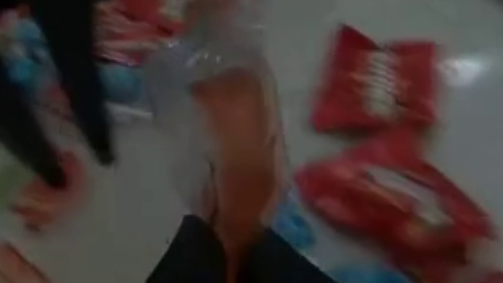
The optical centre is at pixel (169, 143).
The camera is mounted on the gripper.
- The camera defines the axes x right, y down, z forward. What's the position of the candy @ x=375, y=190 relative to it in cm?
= [10.0, 2.3, 27.3]
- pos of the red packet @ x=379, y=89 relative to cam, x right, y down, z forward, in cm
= [12.1, -3.2, 32.5]
